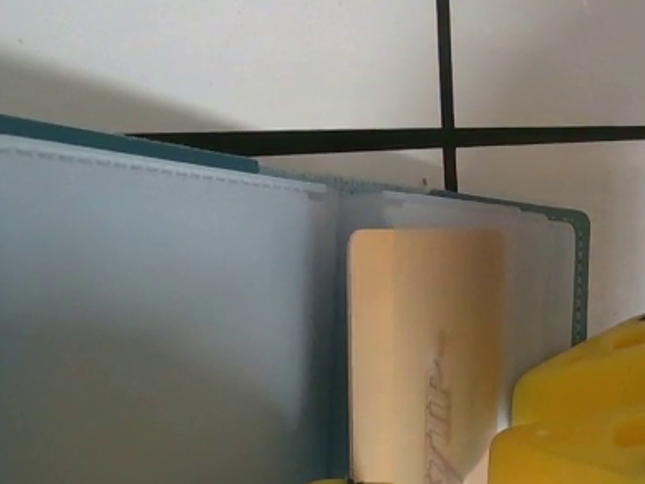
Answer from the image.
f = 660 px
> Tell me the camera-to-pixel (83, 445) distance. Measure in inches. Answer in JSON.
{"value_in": 2.8}
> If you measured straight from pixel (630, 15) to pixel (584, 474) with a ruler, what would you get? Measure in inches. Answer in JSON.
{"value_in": 5.3}
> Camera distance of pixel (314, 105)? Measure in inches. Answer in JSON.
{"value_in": 4.4}
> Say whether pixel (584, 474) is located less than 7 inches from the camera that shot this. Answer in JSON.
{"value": true}
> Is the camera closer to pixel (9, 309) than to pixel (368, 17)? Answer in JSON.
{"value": true}
